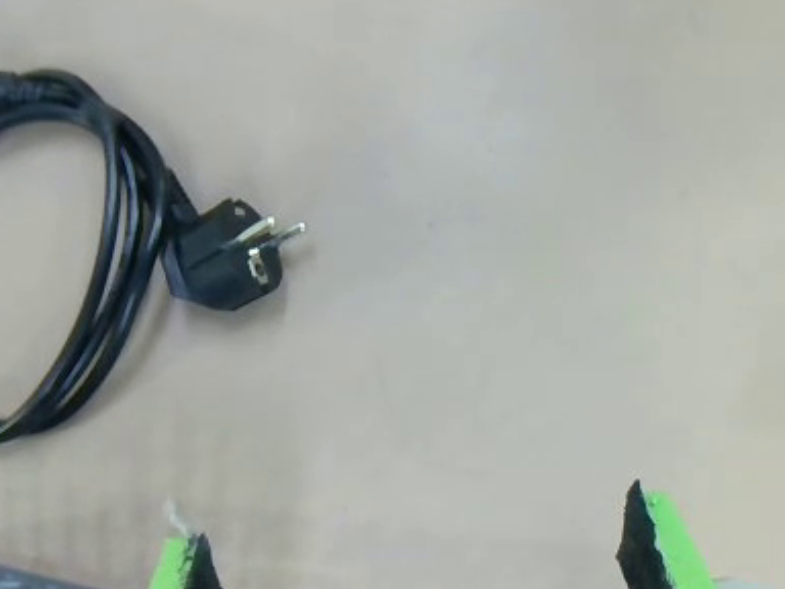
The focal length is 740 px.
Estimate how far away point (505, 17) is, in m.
0.28
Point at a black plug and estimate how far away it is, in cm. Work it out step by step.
Pixel: (219, 256)
Edges: (173, 234), (280, 276)
Apparent span = sqrt((280 - 173)^2 + (276 - 234)^2) = 115 px
True span ≈ 4.3 cm
Distance from the camera = focal length * true span / apparent span = 740 * 4.3 / 115 = 27.7 cm
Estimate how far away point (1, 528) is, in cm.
29.0
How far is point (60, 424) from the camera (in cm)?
28.7
